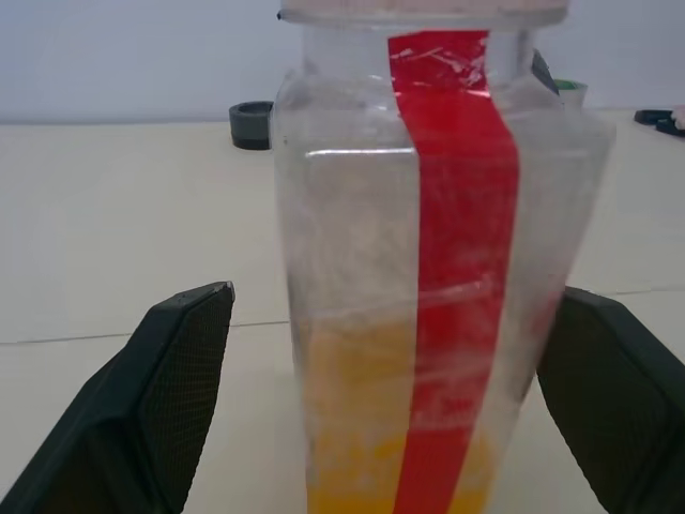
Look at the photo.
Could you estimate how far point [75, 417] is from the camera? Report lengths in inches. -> Approximately 2.2 inches.
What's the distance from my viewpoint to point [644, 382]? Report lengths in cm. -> It's 6.2 centimeters away.
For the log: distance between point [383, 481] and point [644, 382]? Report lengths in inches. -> 1.9 inches or so.
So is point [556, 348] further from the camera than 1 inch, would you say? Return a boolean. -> true
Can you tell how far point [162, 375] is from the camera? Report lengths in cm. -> That's 6.3 centimeters.
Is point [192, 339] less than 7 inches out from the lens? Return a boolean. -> true
